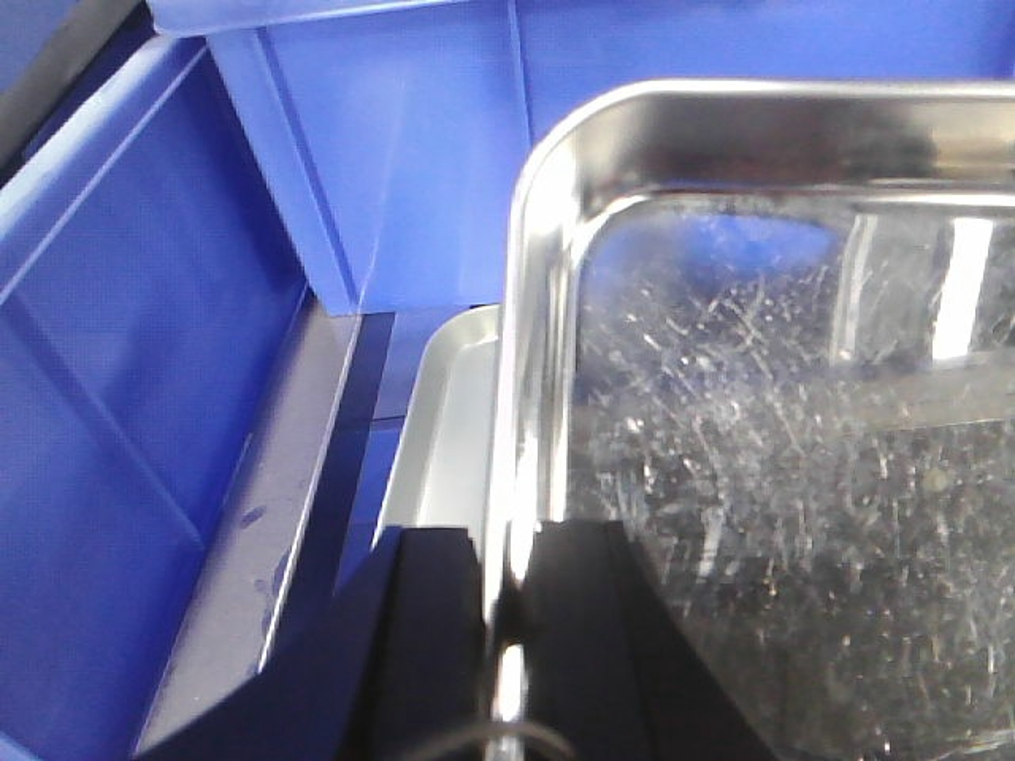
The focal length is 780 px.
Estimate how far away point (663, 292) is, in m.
0.217
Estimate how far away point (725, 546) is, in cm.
18.0
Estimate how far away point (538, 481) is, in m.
0.187
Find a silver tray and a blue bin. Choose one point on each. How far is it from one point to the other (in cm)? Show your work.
Silver tray: pixel (758, 325), depth ≈ 21.3 cm
Blue bin: pixel (153, 284), depth ≈ 31.9 cm
Difference across the image ≈ 21.0 cm
Depth difference = 31.9 − 21.3 = 10.6 cm
Straight-line distance = √(difference across the image² + depth difference²) = √(21.0² + 10.6²) = 23.5 cm
